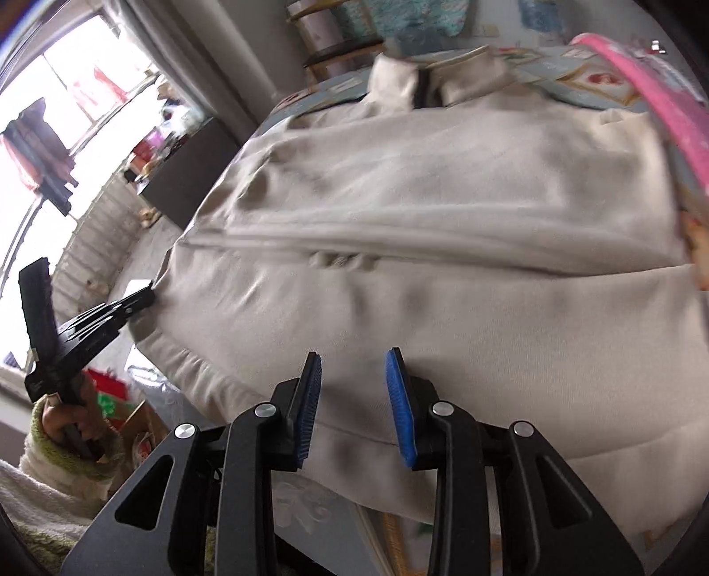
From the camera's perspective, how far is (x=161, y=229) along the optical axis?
1.649 metres

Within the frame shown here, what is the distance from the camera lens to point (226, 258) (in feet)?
0.717

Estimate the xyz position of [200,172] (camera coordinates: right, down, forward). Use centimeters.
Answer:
(-80.5, -64.4, 118.5)

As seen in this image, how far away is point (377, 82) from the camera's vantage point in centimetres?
25.6

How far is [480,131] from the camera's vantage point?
17.7cm

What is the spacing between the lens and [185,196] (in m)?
1.189

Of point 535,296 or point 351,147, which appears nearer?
point 535,296

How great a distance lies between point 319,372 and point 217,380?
7.9 cm

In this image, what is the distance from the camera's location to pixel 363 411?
0.116 m

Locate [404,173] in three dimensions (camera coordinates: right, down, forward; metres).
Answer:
(0.039, -0.089, 0.186)

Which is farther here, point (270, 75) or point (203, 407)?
point (270, 75)

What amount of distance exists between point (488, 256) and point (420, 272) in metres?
0.037

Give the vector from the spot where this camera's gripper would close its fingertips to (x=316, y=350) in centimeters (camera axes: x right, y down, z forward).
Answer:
(-2.0, -0.6, 1.2)

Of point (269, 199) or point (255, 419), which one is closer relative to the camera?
point (255, 419)

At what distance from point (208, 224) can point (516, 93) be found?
14.02 inches

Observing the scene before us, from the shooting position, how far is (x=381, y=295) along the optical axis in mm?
143

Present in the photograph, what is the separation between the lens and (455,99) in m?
0.211

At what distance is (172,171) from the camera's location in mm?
1067

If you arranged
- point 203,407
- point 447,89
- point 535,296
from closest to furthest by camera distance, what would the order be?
point 535,296
point 203,407
point 447,89

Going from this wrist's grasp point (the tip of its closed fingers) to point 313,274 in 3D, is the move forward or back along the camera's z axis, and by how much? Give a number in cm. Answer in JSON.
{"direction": "forward", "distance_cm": 3.9}

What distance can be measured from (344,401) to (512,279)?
10.1 centimetres

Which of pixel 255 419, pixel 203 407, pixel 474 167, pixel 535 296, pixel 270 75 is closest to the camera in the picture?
pixel 255 419

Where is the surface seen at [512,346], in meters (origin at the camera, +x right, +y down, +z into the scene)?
(0.072, 0.024, 0.105)

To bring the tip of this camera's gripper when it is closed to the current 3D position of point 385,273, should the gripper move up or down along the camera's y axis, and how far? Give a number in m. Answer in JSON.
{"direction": "up", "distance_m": 0.048}

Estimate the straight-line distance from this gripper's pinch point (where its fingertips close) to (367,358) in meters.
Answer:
0.008

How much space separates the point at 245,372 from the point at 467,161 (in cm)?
20.7

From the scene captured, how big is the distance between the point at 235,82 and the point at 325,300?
1.828 metres
